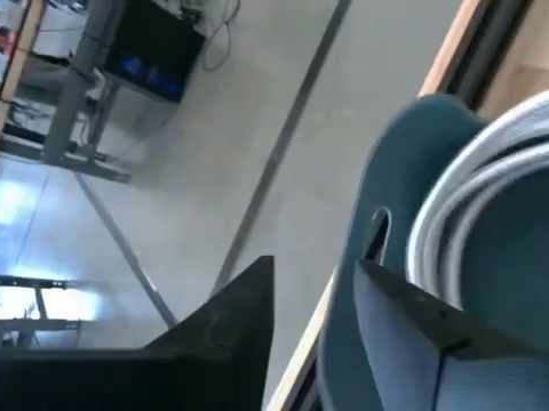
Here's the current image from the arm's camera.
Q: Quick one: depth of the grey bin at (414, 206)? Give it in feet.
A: 0.6
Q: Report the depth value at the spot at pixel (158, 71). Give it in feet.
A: 7.9
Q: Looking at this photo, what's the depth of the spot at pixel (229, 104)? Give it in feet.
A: 6.9
